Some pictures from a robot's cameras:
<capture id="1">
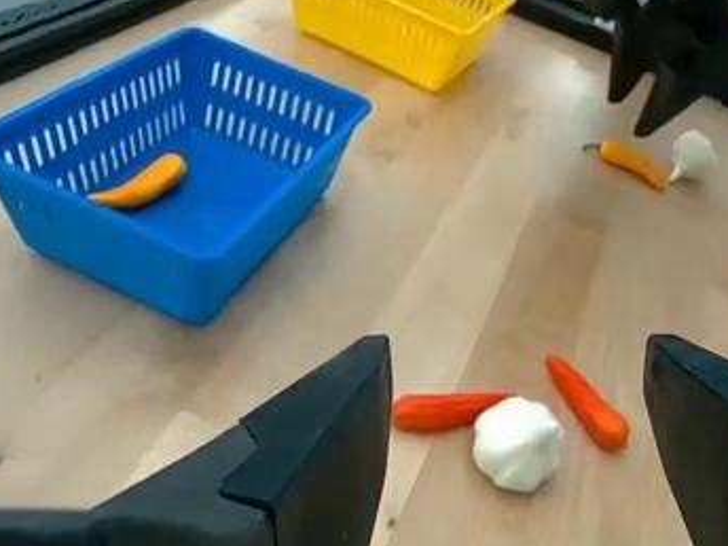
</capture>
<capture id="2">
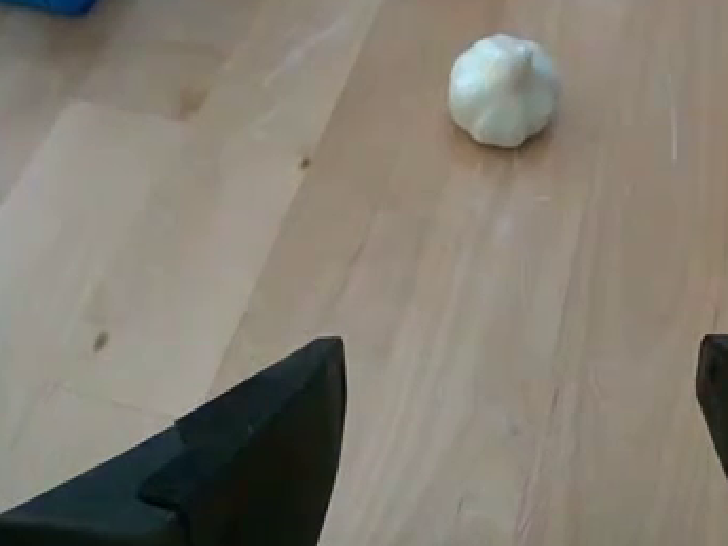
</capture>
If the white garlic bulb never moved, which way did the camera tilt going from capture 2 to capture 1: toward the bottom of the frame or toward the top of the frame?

Toward the top of the frame.

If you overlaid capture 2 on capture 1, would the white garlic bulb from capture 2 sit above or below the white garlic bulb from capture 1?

Above.

